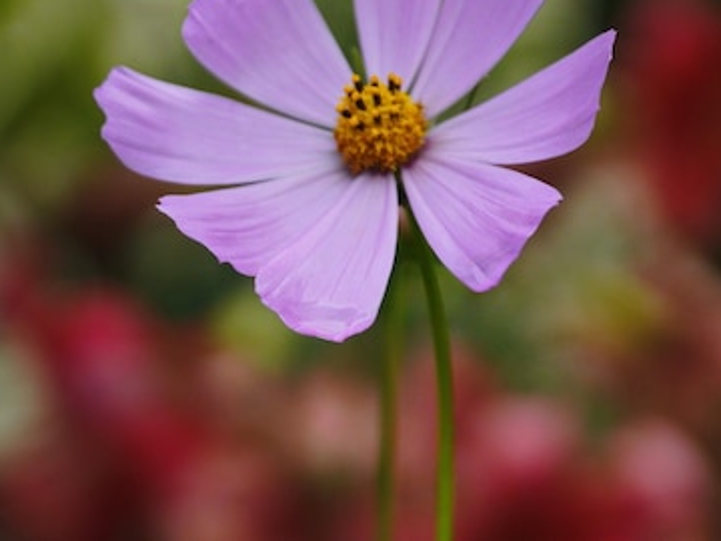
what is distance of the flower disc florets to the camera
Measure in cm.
Approx. 34.2 cm
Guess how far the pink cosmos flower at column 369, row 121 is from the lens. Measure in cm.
Approx. 33.9 cm
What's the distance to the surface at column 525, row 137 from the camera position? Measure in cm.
Approx. 32.4 cm
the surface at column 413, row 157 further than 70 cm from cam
No
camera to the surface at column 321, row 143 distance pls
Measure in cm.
Approx. 34.6 cm
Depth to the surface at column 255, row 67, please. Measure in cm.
Approx. 33.9 cm
